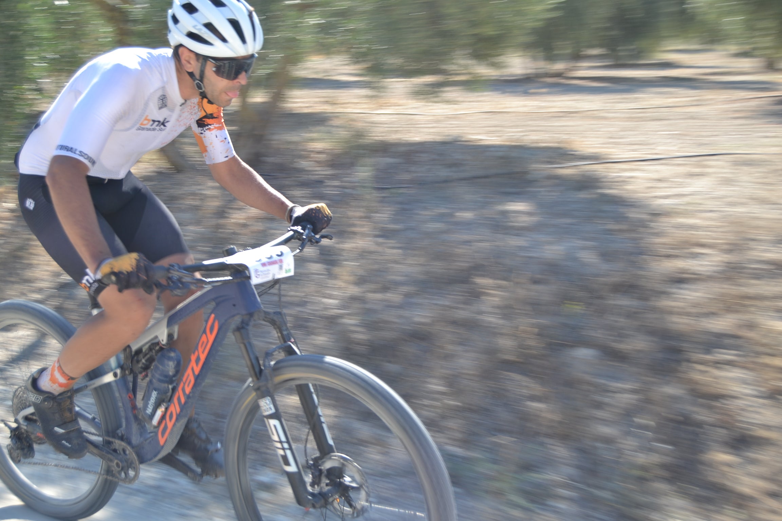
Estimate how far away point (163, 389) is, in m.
2.680
